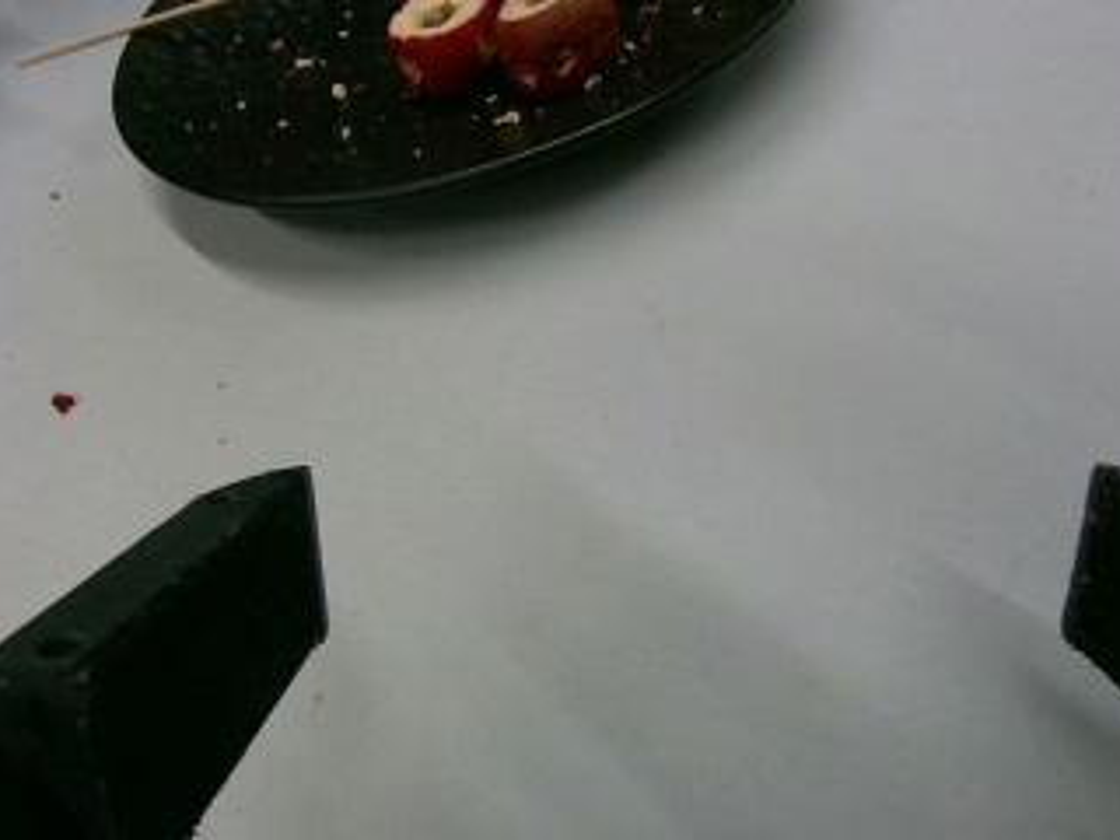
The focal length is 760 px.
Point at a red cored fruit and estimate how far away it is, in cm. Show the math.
Position in the image: (558, 36)
Edges: (498, 47), (617, 47)
Size in pixels = 617 − 498 = 119 px
True size ≈ 2.8 cm
Depth = focal length × true size ÷ size in pixels = 760 × 2.8 ÷ 119 = 17.9 cm
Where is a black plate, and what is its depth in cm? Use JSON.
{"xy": [239, 127], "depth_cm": 20.3}
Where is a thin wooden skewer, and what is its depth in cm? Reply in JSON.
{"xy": [75, 43], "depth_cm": 29.4}
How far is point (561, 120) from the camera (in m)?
0.17
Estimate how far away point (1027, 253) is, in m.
0.15
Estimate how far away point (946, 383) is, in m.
0.14
